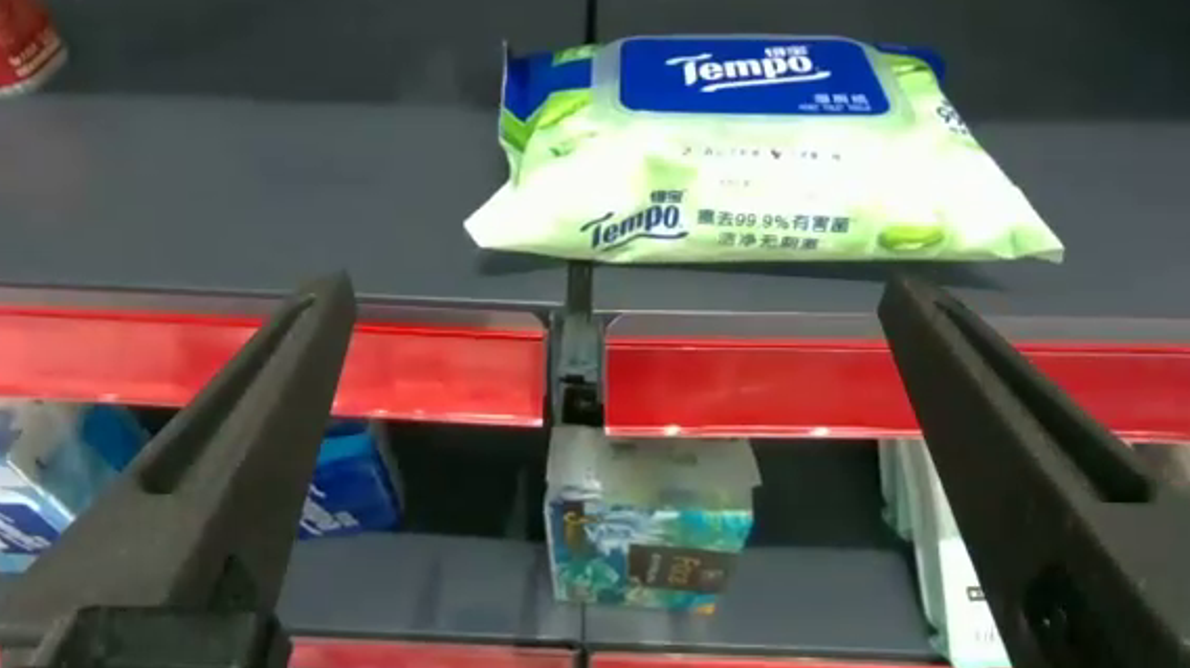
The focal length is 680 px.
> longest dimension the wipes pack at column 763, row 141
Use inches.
~6.8 inches
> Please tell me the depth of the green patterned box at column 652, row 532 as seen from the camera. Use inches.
~17.9 inches
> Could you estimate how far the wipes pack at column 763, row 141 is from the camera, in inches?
~9.2 inches
